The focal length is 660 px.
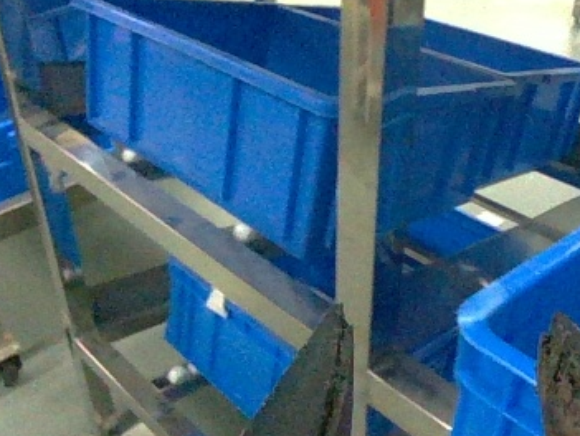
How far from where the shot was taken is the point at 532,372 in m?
0.289

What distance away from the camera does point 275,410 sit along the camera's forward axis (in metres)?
0.078

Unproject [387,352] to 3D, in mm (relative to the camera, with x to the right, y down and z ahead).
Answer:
(84, 115, 568)

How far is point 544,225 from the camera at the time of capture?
0.769 metres

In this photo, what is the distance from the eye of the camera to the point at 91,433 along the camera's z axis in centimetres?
138.5

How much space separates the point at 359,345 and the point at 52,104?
0.650 meters

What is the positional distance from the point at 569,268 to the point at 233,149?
408 mm

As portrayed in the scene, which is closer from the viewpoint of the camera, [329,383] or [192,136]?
[329,383]

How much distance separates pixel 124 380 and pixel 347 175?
75.9 centimetres

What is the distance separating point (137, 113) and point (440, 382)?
0.503 meters

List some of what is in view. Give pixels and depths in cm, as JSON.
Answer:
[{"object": "shelf", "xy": [361, 66], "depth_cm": 42.7}]

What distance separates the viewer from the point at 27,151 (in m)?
1.013

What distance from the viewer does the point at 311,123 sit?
24.18 inches

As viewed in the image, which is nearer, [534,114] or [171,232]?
[171,232]

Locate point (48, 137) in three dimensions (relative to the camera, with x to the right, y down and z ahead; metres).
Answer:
(-0.316, -0.108, 0.926)

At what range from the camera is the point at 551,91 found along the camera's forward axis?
0.966m

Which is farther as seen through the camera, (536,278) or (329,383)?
(536,278)

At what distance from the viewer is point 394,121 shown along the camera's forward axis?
1.462 ft
